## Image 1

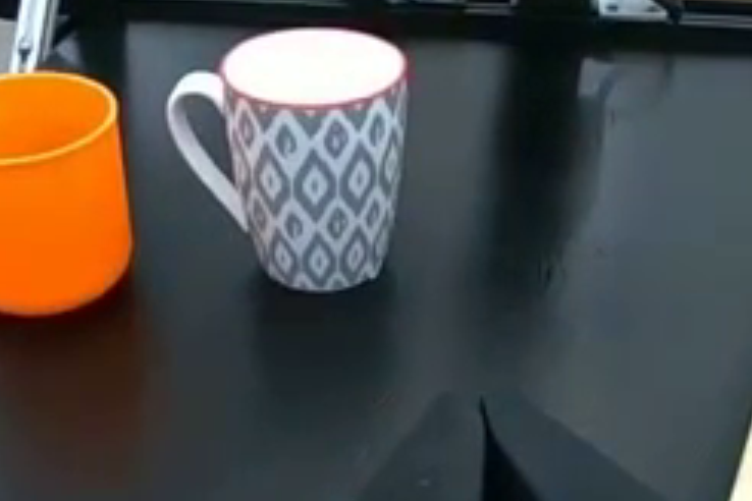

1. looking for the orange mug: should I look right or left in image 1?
Left.
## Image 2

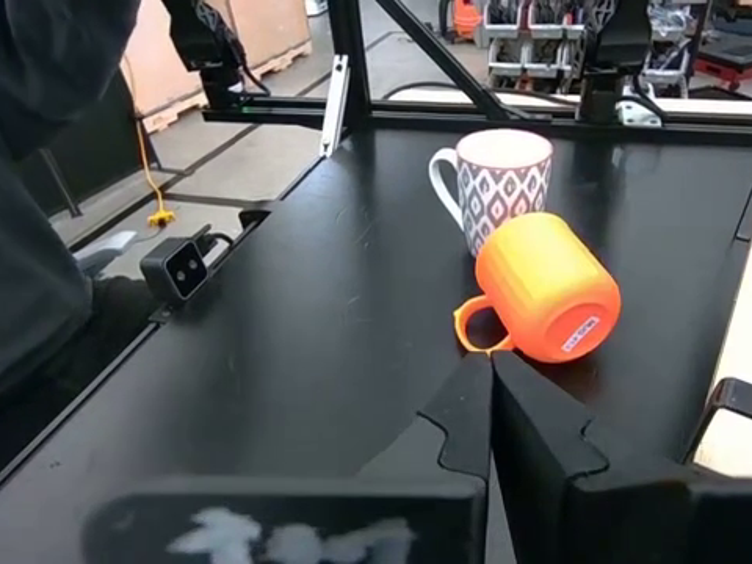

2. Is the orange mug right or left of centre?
Right.
